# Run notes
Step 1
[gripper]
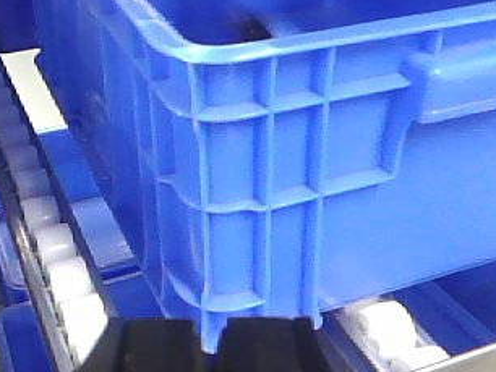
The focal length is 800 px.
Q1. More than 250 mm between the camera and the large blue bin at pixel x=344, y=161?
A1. Yes

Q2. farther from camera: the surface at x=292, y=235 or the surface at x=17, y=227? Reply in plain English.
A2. The surface at x=17, y=227 lies farther out.

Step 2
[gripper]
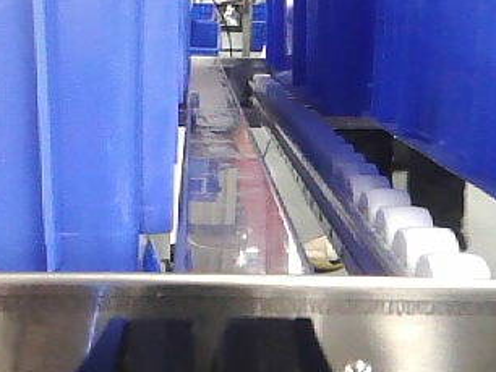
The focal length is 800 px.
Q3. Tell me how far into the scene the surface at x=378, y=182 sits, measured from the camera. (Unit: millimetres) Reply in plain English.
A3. That's 511 mm.

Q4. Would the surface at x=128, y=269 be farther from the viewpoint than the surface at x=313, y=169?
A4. No

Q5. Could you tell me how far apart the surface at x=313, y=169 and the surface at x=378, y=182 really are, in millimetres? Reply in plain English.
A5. roughly 93 mm

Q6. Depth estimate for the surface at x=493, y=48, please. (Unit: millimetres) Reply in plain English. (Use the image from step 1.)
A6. 368 mm.

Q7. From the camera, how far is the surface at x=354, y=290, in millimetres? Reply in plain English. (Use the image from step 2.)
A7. It's about 241 mm away.

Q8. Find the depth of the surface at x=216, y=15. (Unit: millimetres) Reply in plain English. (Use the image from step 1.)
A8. The depth is 755 mm.

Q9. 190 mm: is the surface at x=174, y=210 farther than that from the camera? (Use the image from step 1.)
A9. Yes

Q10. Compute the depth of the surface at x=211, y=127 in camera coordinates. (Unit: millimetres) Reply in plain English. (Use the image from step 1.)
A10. Approximately 345 mm.

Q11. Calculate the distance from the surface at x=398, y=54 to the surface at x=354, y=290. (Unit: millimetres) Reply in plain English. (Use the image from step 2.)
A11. Around 343 mm, point to point.

